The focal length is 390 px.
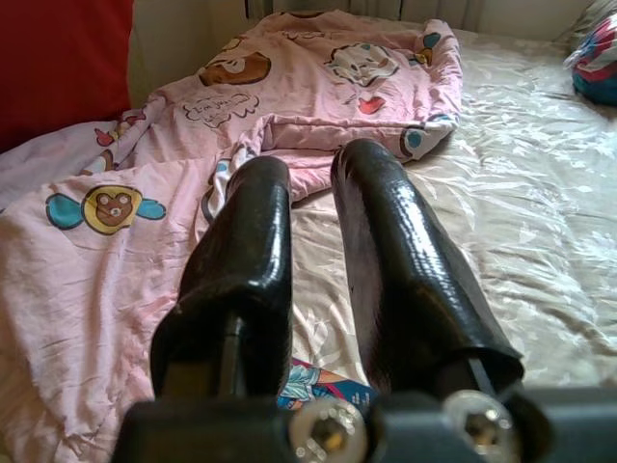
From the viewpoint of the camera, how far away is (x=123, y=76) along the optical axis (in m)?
0.75

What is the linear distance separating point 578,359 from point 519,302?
0.09m

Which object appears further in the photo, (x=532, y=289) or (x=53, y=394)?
(x=532, y=289)

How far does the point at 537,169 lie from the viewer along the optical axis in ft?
2.34

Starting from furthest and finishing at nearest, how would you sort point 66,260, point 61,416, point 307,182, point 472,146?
point 472,146, point 307,182, point 66,260, point 61,416

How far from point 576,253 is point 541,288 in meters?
0.11

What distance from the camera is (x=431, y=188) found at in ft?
2.15

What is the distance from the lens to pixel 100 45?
25.00 inches

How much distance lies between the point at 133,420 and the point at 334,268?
474 millimetres

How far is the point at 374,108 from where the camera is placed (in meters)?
0.80

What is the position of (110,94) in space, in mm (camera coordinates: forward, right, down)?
(722, -366, -253)

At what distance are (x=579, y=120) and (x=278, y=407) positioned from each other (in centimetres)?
103.6

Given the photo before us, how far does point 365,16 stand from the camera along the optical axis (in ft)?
4.15

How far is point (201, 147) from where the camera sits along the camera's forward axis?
2.232ft

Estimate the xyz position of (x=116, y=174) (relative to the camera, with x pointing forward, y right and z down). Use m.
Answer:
(0.515, -0.253, -0.073)

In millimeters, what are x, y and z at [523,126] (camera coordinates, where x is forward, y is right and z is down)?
(823, 472, -220)

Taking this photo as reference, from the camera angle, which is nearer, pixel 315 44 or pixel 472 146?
pixel 472 146

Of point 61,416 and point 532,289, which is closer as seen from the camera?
point 61,416

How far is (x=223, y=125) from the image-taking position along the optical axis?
0.74 meters

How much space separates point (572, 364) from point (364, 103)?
59.9 cm

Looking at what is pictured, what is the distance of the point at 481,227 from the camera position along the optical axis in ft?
1.95

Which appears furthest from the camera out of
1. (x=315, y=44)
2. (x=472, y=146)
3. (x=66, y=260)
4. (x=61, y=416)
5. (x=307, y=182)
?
(x=315, y=44)

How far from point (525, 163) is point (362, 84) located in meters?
0.40
